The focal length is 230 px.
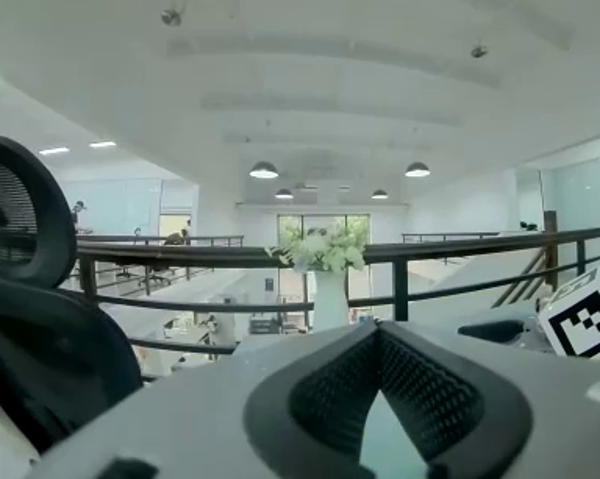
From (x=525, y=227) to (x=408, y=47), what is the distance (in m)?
4.583

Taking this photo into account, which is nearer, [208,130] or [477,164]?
[477,164]

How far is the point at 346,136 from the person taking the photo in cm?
500.3

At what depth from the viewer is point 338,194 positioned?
637.3cm

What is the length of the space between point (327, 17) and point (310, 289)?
7076mm

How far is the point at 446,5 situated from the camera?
1.528 meters

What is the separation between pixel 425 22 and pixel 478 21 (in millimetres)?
691

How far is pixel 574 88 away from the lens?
1282 millimetres

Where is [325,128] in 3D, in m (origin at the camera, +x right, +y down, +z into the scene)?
(0.470, -2.389, 4.753)

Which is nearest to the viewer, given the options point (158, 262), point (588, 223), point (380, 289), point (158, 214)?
point (158, 262)

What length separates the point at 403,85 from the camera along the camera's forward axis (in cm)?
316.2

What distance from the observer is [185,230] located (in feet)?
17.468

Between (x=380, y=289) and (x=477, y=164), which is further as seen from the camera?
(x=380, y=289)

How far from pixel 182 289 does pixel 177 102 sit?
3253 mm

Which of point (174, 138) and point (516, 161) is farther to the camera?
point (174, 138)

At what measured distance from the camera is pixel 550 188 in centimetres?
308.5

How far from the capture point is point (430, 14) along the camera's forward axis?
1737mm

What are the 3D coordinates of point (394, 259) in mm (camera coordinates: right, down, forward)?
(382, 91, 917)

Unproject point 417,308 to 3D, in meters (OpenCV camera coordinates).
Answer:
(1.147, 0.732, 2.150)

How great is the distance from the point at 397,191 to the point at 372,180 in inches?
32.39

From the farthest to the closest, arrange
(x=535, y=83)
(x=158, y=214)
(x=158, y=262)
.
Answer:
(x=158, y=214) → (x=535, y=83) → (x=158, y=262)

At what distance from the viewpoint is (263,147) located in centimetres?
538.2

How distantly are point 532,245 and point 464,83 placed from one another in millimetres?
3557
